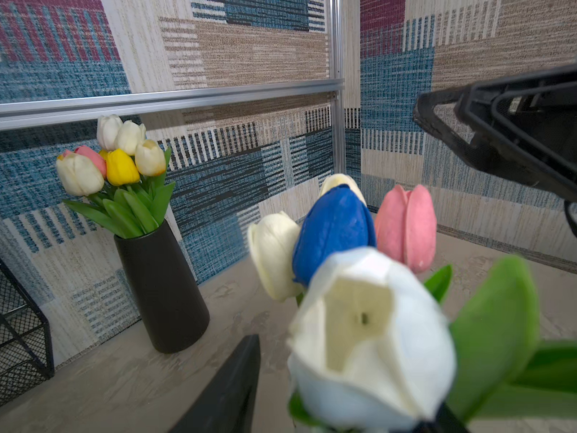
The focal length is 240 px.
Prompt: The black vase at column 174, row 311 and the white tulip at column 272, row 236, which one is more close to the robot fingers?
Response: white tulip

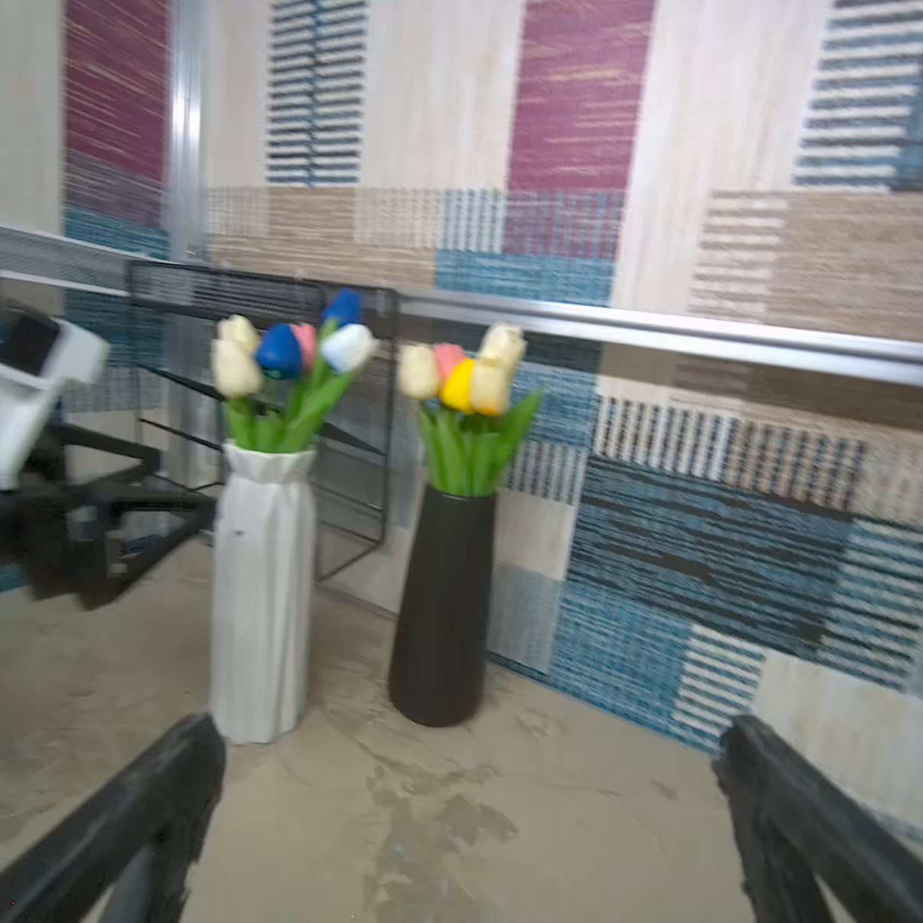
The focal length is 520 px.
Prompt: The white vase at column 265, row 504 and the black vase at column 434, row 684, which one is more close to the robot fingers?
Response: white vase

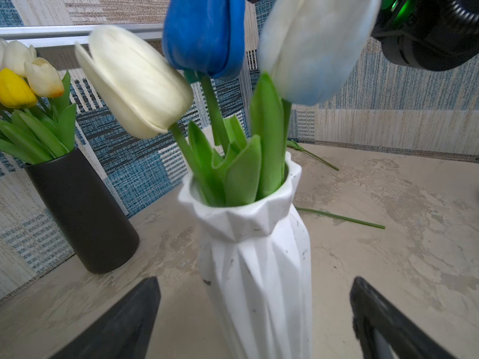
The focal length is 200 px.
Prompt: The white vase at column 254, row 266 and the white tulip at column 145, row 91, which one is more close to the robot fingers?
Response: white vase

